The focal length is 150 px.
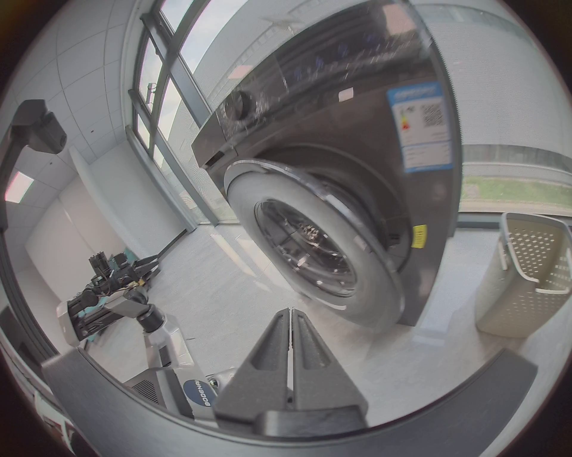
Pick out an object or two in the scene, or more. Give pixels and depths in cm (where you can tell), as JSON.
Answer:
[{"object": "door", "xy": [310, 243], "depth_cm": 49.7}, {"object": "basket", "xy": [529, 274]}]

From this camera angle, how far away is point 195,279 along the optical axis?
4.760ft

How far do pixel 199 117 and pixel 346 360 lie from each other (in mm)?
1766

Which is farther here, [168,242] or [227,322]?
[168,242]

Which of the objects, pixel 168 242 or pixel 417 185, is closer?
pixel 417 185

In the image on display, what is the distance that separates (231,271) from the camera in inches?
50.22

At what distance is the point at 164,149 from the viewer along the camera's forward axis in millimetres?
1886

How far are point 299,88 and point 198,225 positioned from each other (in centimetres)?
366.8

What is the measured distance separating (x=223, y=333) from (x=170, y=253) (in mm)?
2913

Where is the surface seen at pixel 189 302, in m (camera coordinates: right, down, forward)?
(-0.875, 0.671, 1.180)

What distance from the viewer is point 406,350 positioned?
364 millimetres

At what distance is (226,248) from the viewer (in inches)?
65.88

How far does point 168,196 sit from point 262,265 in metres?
2.93

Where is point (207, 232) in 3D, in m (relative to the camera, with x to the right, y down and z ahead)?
(-1.389, 0.068, 2.553)

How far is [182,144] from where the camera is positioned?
63.63 inches

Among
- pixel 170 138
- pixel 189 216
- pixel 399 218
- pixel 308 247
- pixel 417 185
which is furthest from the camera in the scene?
pixel 189 216

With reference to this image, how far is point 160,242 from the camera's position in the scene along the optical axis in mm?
2922

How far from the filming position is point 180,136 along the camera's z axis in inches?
60.09
